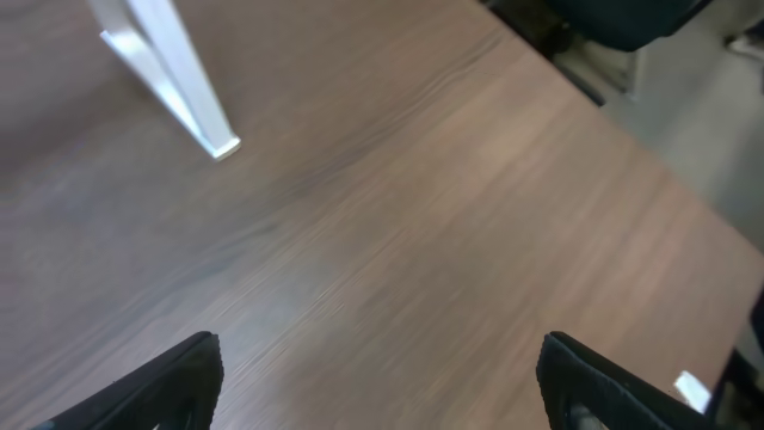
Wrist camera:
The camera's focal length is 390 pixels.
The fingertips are 228 mm off the tabletop.
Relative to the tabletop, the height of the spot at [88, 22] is 0 mm.
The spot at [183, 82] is 86 mm above the tabletop.
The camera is 330 mm above the tabletop.
